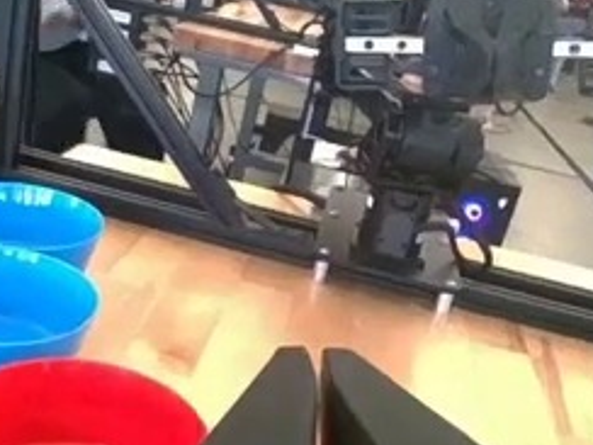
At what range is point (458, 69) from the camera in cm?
50.2

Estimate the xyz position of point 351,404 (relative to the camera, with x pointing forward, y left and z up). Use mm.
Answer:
(89, -6, -20)

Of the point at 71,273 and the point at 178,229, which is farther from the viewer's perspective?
the point at 178,229

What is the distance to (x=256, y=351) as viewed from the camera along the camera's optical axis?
1.536 ft

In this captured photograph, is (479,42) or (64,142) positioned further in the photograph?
(64,142)

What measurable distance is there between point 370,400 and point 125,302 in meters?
0.416

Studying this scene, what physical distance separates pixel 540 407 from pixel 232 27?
1.214 metres

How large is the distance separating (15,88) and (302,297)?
25.9cm

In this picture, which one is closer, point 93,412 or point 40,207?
point 93,412

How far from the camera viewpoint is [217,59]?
4.844ft

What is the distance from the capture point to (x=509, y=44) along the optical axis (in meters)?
0.488

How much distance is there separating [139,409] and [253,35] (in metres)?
1.275

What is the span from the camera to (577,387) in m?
0.510

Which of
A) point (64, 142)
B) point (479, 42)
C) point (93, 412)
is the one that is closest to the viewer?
point (93, 412)

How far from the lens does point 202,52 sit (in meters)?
1.475

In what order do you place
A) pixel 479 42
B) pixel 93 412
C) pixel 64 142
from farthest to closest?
pixel 64 142, pixel 479 42, pixel 93 412

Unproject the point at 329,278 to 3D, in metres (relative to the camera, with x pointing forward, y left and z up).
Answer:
(0.584, -0.022, -0.041)

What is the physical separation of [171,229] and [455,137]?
0.214m

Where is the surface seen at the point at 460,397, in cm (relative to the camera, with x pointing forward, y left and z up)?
(47.1, -9.3, -10.1)

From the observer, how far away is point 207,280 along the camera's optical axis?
53.9 cm

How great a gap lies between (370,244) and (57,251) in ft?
0.786

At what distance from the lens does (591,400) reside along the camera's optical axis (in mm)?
502

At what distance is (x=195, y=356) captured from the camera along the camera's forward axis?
45.1 cm
